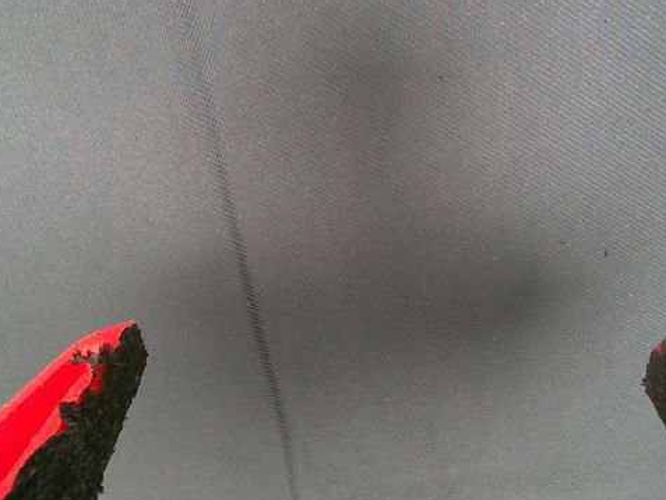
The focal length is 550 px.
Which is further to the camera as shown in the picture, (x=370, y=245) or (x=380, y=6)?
(x=370, y=245)

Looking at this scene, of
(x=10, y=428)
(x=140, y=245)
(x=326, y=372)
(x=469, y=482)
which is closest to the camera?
(x=10, y=428)

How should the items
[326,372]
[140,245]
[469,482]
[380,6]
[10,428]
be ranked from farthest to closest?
[469,482], [326,372], [140,245], [380,6], [10,428]

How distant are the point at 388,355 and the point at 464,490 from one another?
0.220ft

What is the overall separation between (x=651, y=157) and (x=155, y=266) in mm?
144

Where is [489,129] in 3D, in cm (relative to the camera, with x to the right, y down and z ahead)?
(4.2, -3.3, 14.4)

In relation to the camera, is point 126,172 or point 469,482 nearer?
point 126,172

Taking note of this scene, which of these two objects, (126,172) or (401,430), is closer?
(126,172)

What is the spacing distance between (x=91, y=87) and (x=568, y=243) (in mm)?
139

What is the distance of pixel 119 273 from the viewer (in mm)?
158

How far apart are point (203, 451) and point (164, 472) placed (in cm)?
1.7

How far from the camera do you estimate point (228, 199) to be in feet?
0.492

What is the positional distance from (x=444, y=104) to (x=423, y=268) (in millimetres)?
48

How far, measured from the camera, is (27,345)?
0.167 m

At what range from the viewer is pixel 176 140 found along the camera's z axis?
14.3 cm

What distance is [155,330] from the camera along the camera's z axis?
166 millimetres

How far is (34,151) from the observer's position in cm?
14.3

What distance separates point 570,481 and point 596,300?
0.076 meters

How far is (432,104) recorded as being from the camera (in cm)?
14.1

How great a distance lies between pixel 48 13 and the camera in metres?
0.129

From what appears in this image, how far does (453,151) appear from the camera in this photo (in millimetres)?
147

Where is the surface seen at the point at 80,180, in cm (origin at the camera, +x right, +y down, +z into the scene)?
(-6.8, -1.9, 14.6)

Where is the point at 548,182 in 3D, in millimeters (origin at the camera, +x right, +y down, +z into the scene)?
(61, -19, 151)
